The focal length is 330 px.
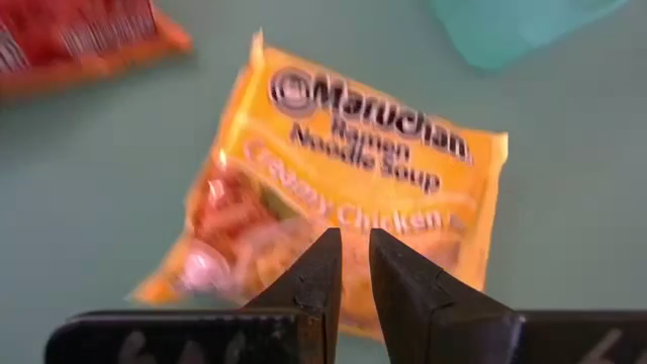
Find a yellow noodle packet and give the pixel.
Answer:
(344, 197)

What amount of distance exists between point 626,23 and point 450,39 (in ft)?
0.47

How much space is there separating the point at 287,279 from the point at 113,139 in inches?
5.19

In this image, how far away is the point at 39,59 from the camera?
13.8 cm

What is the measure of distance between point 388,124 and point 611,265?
179 millimetres

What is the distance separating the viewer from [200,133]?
0.16 metres

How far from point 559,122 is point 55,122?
0.928 ft

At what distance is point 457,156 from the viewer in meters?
0.15

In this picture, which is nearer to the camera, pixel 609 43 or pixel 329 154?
pixel 329 154

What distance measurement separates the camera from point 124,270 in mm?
148

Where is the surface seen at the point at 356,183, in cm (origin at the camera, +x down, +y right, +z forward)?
(-0.1, 1.3, 14.1)

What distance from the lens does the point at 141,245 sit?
5.92 inches

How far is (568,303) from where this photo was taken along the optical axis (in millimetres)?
195

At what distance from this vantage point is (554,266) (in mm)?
196

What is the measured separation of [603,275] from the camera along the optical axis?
0.664 feet

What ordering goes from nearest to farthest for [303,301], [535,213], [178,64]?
[303,301]
[178,64]
[535,213]

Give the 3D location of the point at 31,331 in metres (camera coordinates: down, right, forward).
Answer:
(0.062, -0.124, 0.137)

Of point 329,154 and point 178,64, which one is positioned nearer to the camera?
point 329,154
